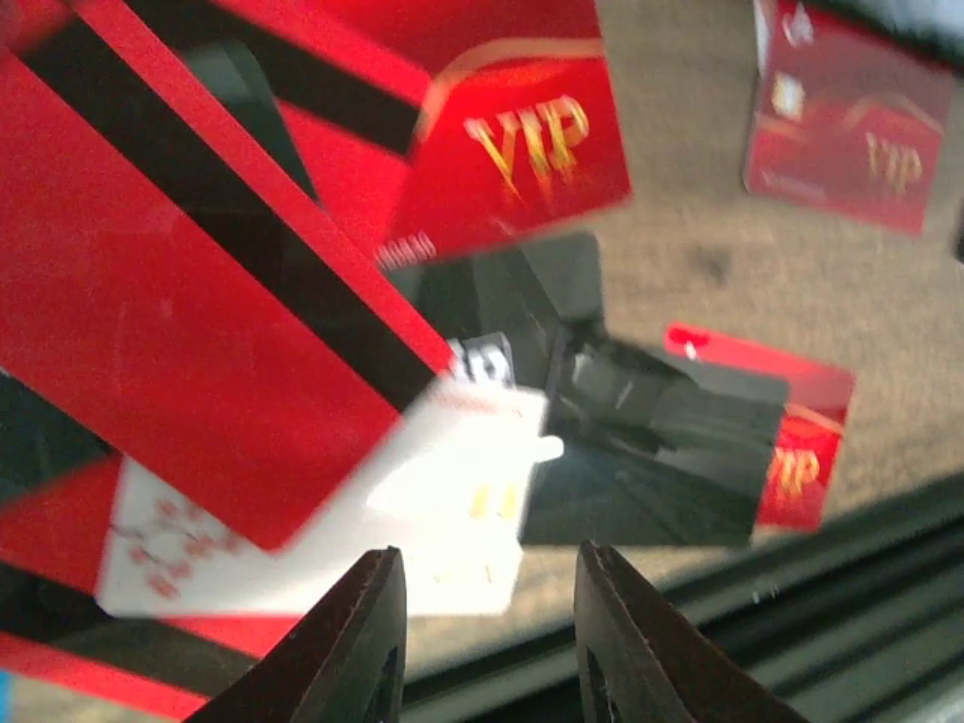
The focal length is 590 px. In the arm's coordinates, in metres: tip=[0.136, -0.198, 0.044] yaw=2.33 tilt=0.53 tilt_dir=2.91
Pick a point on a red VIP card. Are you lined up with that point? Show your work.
Red VIP card: pixel (851, 109)
Going straight down, the gripper lands at: (416, 504)
Error right in the picture ≈ 0.137 m
Error up in the picture ≈ 0.096 m
Picture right, in the arm's axes = (cos(yaw), sin(yaw)) = (cos(2.33), sin(2.33)) = (-0.688, 0.725)
Picture up, in the arm's axes = (-sin(yaw), cos(yaw)) = (-0.725, -0.688)
Move = error right × picture right + error up × picture up = 0.137 × (-0.688, 0.725) + 0.096 × (-0.725, -0.688) = (-0.164, 0.033) m
Goal = tip + move = (0.136, -0.198) + (-0.164, 0.033) = (-0.028, -0.165) m
Length of the move = √((-0.164)² + 0.033²) = 0.167 m
Lined up (within 0.02 m)? 0.167 ≥ 0.02, so no
